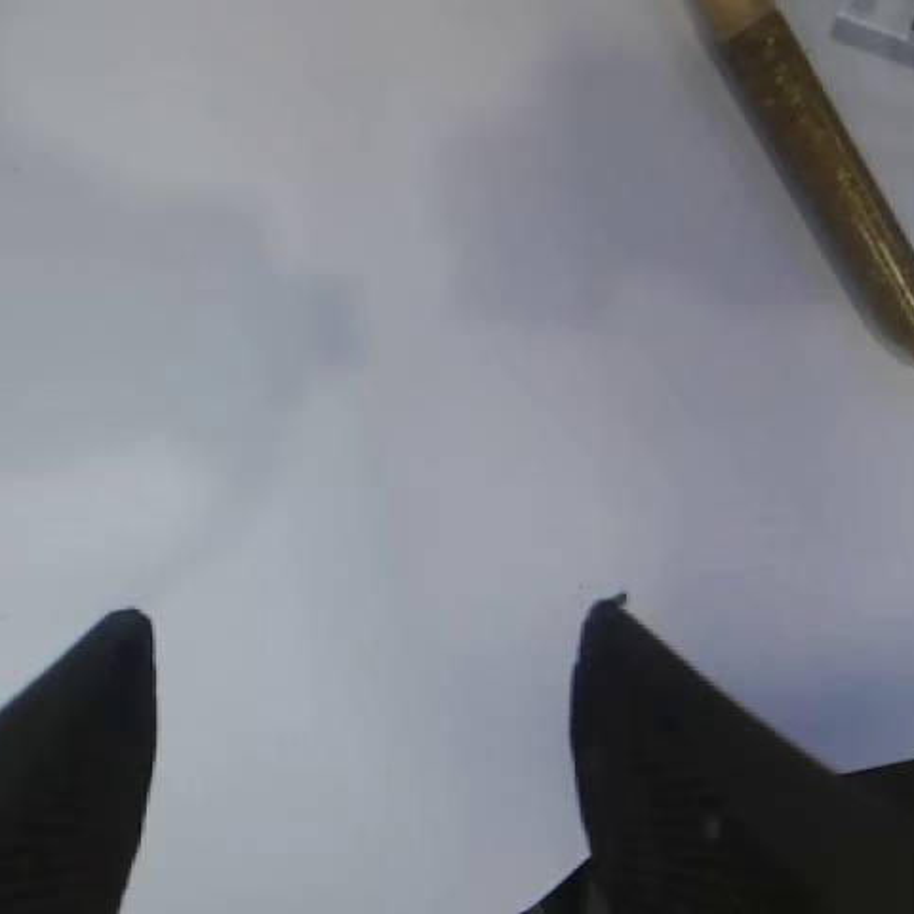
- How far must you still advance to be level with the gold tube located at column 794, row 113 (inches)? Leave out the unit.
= 5.0
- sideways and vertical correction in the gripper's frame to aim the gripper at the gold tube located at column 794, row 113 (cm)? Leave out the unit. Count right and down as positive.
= 9.9, -6.2
